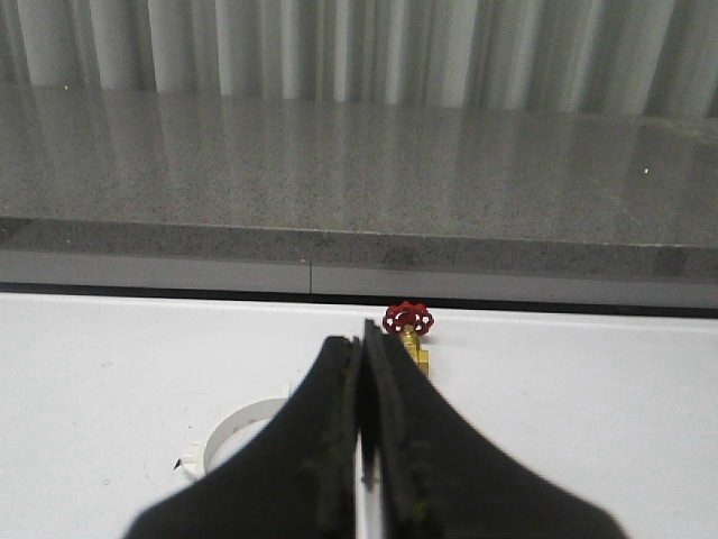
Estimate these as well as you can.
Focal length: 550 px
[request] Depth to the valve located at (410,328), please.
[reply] ~55.6 cm
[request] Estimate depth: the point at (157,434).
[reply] ~45.8 cm
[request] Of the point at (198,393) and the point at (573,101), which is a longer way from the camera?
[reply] The point at (573,101)
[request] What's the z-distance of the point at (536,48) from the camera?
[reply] ~106.1 cm
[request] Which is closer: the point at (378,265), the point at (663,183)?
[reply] The point at (378,265)
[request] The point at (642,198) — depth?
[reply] ~70.3 cm
